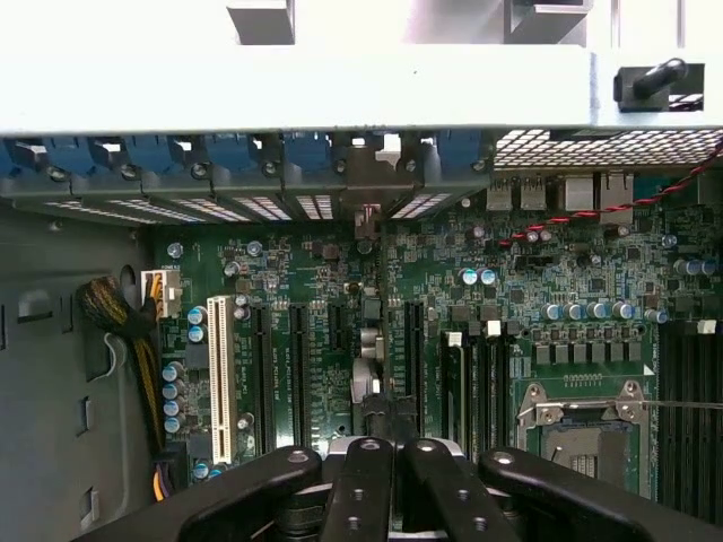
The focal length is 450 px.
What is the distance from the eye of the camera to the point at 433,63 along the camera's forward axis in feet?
0.29

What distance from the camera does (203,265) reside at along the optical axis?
23.5cm

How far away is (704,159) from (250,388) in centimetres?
24.4

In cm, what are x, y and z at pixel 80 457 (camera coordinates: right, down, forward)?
(-11.2, 7.3, 17.6)

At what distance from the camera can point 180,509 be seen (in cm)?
8.1

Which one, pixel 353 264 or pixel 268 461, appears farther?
pixel 353 264

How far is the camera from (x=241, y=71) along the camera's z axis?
87 mm

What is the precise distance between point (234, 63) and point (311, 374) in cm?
18.0

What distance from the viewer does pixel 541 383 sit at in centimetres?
24.5

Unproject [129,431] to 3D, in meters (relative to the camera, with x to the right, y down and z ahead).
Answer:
(-0.112, 0.076, 0.214)

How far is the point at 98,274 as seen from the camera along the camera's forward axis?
191 mm

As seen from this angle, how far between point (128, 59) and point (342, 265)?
0.530 ft

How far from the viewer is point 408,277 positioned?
24.0cm

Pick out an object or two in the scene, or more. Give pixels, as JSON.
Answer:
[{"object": "gpu", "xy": [371, 377]}]

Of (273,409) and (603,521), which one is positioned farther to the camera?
(273,409)

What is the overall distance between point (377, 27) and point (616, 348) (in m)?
0.22

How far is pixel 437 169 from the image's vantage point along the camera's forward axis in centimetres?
13.1

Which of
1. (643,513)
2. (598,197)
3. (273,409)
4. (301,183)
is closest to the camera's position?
(643,513)
